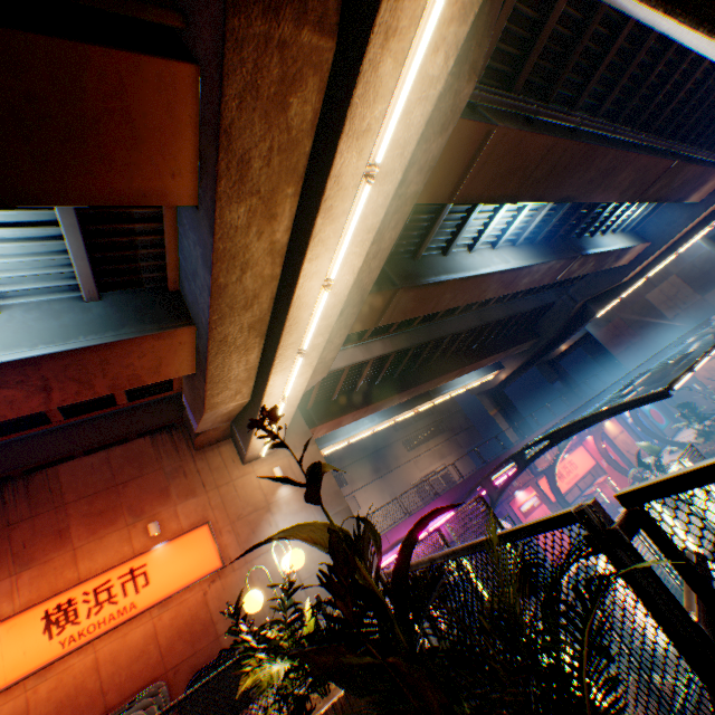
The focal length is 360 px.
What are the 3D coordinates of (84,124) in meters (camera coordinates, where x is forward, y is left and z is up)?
(4.66, 3.56, 3.04)

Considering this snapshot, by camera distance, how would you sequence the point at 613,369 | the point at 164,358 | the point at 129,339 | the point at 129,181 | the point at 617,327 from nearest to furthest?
the point at 129,181
the point at 129,339
the point at 164,358
the point at 617,327
the point at 613,369

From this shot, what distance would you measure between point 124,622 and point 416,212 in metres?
15.9

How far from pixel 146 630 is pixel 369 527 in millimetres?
13222

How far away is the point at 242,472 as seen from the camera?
47.8ft

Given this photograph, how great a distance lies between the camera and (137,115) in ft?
16.0

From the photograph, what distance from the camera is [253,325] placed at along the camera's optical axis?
8547 mm

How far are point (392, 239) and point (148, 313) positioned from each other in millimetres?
6128

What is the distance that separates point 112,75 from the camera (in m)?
4.43

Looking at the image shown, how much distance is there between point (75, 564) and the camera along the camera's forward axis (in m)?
11.2

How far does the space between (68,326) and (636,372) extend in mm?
30962

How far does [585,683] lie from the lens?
1.39 m

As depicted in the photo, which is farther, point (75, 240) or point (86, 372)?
point (86, 372)

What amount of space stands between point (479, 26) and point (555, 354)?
1936 inches

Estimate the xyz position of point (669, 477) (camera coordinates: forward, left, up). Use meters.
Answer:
(1.56, -1.37, -0.53)

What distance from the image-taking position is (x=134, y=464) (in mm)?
13406

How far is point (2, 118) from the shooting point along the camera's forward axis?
424cm

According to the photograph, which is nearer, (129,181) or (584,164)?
(129,181)

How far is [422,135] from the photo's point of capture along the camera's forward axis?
657cm

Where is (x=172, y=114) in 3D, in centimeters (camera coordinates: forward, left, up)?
(507, 262, 344)

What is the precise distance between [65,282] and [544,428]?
30612mm

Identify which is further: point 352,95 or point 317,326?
point 317,326

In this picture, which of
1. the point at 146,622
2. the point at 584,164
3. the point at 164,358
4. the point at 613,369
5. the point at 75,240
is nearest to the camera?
the point at 75,240
